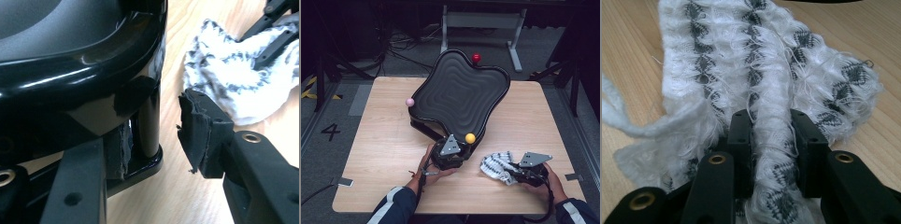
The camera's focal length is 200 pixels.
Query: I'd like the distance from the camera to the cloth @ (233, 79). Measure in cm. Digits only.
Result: 16.6
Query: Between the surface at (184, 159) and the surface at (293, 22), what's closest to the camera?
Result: surface at (184, 159)
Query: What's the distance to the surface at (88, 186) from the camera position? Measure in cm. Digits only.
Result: 5.4
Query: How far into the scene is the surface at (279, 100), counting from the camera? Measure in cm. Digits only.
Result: 16.6
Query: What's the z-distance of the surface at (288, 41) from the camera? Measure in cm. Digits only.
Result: 18.0
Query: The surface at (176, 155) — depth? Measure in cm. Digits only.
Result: 15.1
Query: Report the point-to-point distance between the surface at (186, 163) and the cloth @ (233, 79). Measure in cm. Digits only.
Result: 7.8
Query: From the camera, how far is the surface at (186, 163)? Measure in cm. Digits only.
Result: 14.7
